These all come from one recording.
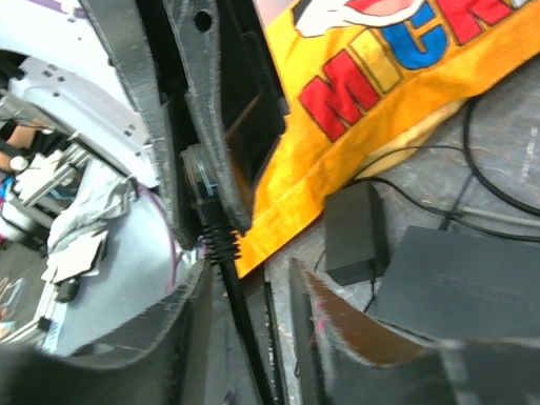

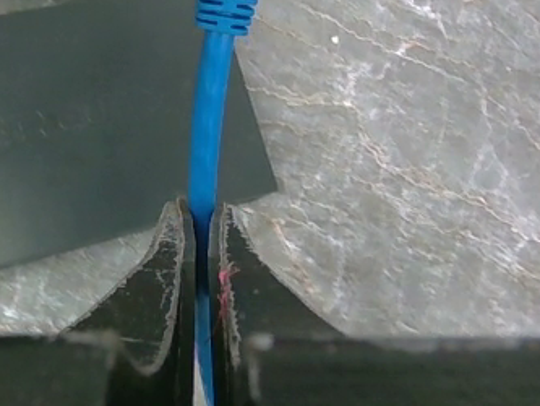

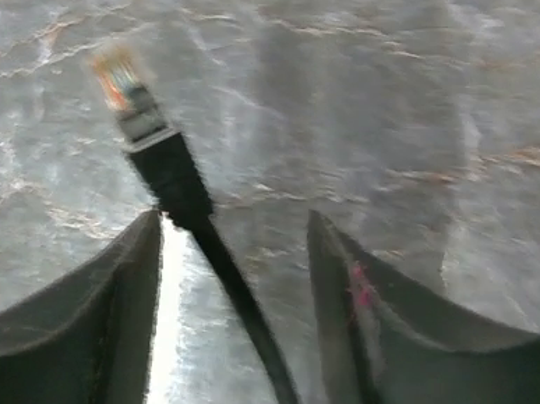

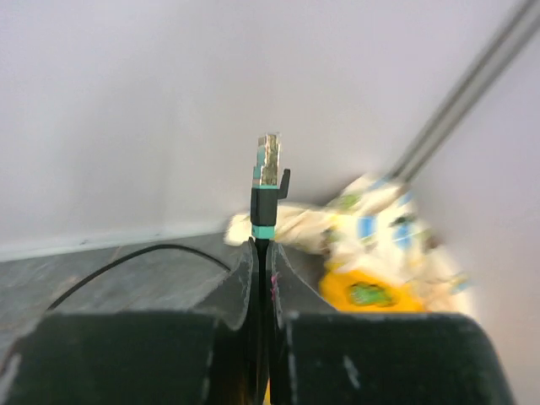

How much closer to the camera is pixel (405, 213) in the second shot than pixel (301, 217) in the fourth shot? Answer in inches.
7.1 inches
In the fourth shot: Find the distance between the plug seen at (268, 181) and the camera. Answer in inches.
5.3 inches
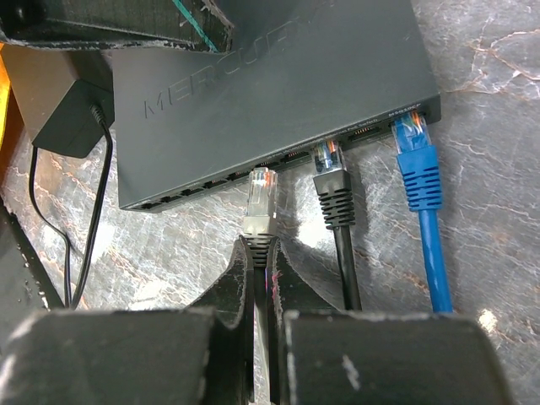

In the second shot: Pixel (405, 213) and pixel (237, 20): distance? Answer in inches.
8.5 inches
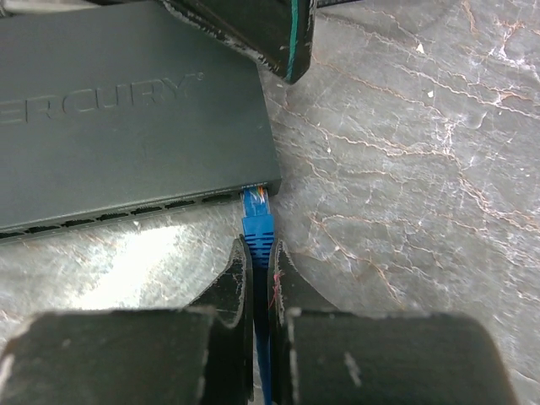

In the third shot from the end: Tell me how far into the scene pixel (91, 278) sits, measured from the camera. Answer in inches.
18.0 inches
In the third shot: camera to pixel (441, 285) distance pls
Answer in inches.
6.2 inches
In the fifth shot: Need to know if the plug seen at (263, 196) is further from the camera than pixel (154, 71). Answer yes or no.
No
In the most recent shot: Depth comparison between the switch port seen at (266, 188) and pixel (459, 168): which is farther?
Pixel (459, 168)
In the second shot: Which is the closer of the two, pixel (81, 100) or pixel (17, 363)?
Pixel (17, 363)
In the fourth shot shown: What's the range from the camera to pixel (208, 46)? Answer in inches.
12.0 inches
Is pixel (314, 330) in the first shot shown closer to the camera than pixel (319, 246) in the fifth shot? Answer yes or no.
Yes
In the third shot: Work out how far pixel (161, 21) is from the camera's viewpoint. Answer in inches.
6.6 inches
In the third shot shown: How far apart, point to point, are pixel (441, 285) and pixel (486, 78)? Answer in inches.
2.3 inches
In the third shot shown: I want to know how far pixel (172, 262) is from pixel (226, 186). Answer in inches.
1.2 inches
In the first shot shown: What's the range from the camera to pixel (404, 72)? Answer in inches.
17.9 inches
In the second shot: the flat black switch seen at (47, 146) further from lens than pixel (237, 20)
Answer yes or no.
Yes
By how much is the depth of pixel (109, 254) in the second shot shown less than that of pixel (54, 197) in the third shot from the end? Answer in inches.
5.4 inches
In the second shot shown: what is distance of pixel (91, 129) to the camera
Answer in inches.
9.8 inches
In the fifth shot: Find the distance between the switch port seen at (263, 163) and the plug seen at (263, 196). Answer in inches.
0.6 inches
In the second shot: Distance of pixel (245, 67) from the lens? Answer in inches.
11.9 inches
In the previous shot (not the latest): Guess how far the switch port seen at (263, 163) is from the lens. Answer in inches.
5.6 inches
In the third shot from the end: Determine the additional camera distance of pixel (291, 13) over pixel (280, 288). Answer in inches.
8.3 inches
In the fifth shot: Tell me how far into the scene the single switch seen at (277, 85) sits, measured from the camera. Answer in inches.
5.4 inches
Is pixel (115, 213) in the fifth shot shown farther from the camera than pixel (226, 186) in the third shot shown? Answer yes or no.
Yes
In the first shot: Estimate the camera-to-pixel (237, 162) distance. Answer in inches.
6.4 inches
